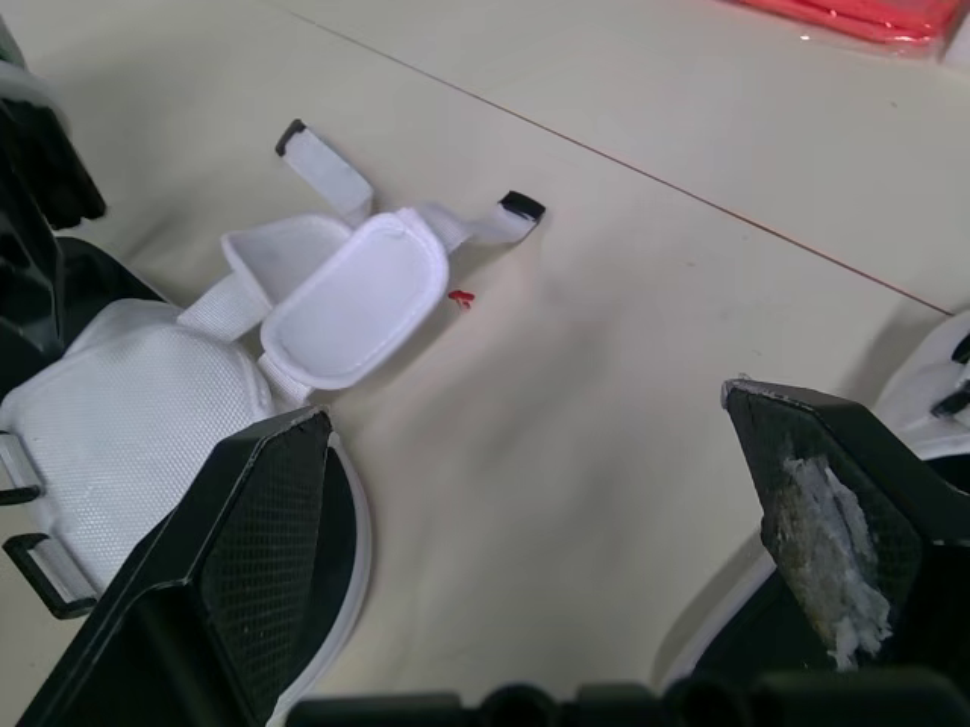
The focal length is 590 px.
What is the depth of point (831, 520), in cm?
7.1
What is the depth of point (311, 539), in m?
0.091
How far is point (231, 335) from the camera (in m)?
0.218
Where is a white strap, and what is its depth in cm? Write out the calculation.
Location: (231, 309)
Edge pixels: (204, 331), (254, 289)
Size in the image = sqrt((254 - 204)^2 + (331 - 289)^2) = 65 px
Physical size: about 2.3 cm
Distance = focal length * physical size / size in the image = 590 * 2.3 / 65 = 20.9 cm
